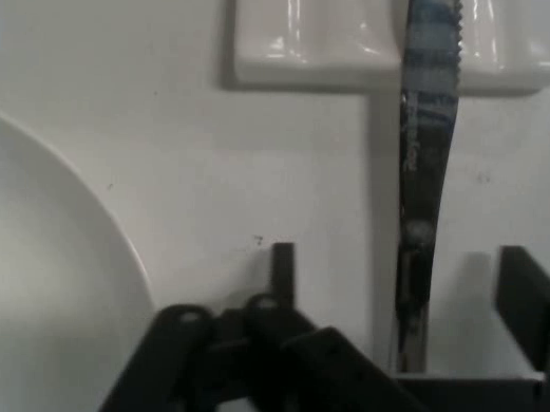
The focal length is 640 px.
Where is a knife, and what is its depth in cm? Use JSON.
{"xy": [429, 104], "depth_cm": 19.2}
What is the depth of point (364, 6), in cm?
19.3
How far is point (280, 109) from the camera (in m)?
0.20
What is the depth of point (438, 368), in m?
0.20
